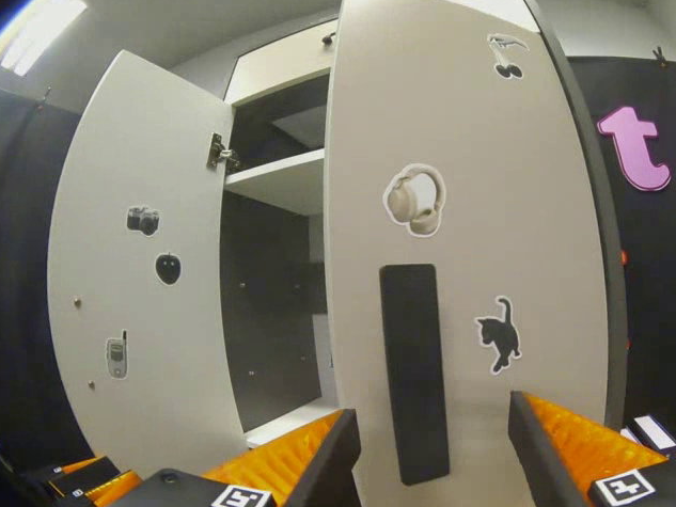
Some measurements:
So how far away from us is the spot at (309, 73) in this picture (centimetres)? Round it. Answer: 46 centimetres
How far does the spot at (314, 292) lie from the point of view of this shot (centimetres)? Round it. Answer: 75 centimetres
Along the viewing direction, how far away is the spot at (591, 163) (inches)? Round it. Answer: 10 inches
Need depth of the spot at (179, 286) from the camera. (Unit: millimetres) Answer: 425 millimetres
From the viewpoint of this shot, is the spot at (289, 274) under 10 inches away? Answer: no
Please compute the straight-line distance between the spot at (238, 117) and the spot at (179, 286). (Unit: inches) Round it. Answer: 13 inches
